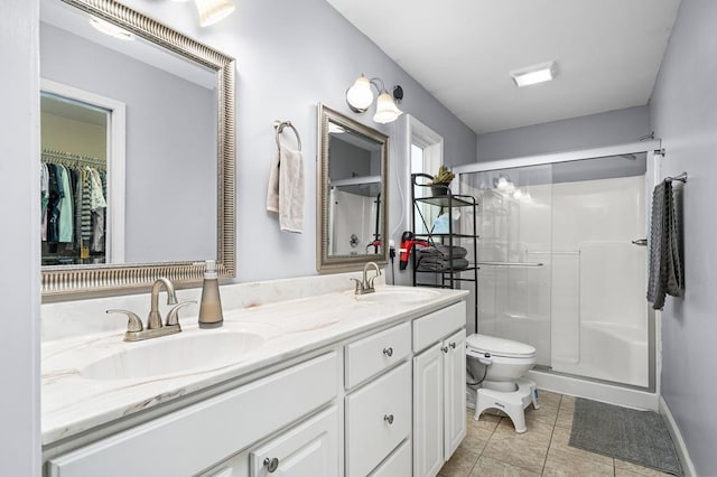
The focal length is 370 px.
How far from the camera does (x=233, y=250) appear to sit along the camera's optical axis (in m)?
1.37

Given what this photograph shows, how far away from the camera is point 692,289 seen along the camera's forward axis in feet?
5.54

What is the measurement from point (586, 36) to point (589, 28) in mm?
79

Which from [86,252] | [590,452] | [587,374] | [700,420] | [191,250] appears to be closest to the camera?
[86,252]

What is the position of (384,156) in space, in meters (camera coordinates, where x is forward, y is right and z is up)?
(2.29, 0.16, 0.51)

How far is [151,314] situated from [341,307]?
2.24 ft

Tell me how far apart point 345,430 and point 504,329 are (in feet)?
7.97

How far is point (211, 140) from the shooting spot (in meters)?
1.32

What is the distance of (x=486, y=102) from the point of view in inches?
124

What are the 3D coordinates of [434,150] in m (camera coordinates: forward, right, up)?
(3.01, 0.62, 0.72)

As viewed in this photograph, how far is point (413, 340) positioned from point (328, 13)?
1.66 meters

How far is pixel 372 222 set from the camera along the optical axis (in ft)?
7.28

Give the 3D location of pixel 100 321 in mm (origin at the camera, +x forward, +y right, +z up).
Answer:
(1025, -722, -233)

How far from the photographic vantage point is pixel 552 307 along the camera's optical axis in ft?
10.5

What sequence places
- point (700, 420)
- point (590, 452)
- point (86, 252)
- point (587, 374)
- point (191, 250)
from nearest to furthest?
point (86, 252) → point (191, 250) → point (700, 420) → point (590, 452) → point (587, 374)

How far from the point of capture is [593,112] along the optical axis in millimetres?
3361

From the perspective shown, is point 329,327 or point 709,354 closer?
point 329,327

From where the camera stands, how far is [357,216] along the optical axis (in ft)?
6.89

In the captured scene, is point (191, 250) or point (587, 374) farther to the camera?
point (587, 374)

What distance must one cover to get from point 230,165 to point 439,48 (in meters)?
1.65

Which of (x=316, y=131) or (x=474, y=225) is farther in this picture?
(x=474, y=225)

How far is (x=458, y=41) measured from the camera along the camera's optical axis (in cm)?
223

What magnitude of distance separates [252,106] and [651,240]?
2347 mm
